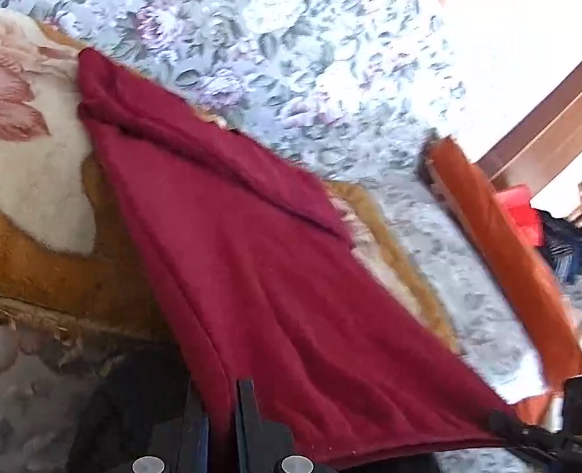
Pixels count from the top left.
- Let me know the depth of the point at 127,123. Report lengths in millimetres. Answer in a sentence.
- The depth of the point at 127,123 is 325 mm.
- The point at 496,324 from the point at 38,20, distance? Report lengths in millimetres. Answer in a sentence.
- The vector from the point at 496,324 to the point at 38,20 has a length of 900 mm.
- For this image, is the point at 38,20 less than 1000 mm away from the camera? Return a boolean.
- true
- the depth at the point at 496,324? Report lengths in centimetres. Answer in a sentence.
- The estimated depth of the point at 496,324 from the camera is 65.6 cm.
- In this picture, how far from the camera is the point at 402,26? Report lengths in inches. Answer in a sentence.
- The depth of the point at 402,26 is 30.8 in.
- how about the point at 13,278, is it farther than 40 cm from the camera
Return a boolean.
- false
